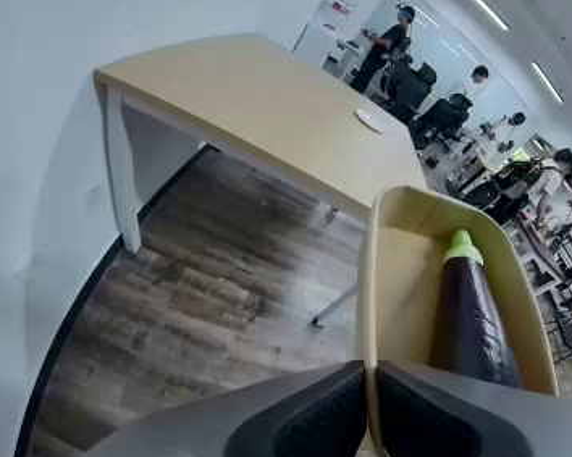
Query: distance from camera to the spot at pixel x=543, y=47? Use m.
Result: Looks like 2.49 m.
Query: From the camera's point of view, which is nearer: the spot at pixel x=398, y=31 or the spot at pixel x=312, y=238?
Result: Going with the spot at pixel x=312, y=238.
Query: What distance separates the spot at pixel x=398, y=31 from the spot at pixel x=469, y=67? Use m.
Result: 2.97 m
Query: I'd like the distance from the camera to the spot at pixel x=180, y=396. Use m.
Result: Roughly 0.76 m.
